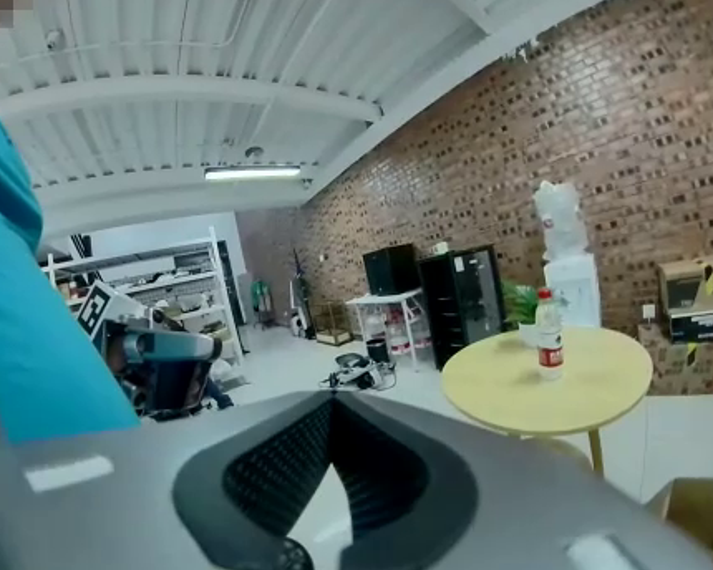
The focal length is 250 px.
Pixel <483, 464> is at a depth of 0.060 m.
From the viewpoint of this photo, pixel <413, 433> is 0.077 m away.
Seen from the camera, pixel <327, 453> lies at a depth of 0.104 m.
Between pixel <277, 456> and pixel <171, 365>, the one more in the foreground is pixel <277, 456>.
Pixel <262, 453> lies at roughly 0.068 m from the camera.
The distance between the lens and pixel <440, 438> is 0.074 m.
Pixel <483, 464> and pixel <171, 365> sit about 0.295 m from each other.
